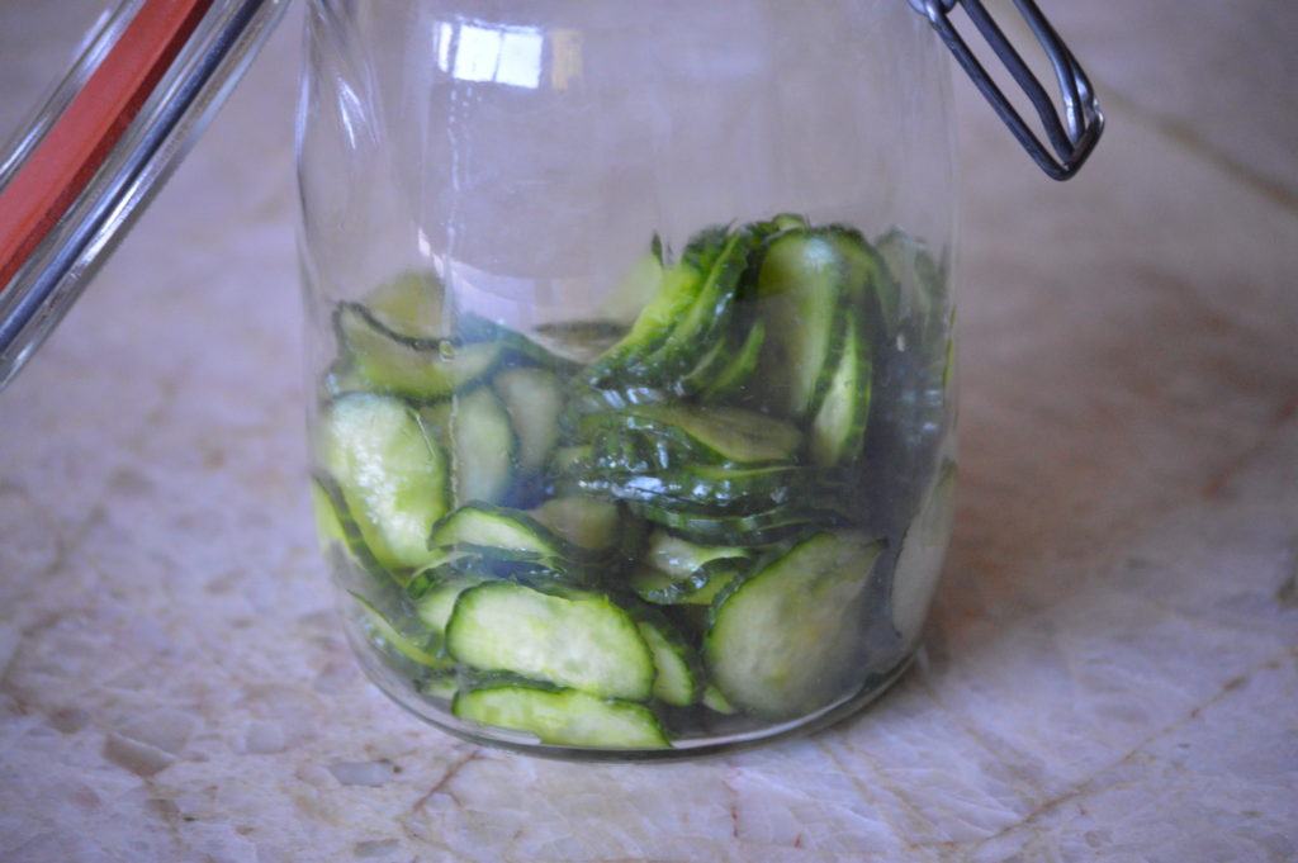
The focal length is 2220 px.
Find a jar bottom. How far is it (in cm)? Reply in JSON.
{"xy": [629, 755], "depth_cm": 36.5}
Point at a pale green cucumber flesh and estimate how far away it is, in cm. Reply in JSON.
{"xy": [563, 716], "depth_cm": 35.6}
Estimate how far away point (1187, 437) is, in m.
0.486
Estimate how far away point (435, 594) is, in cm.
35.5
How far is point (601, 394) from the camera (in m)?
0.344
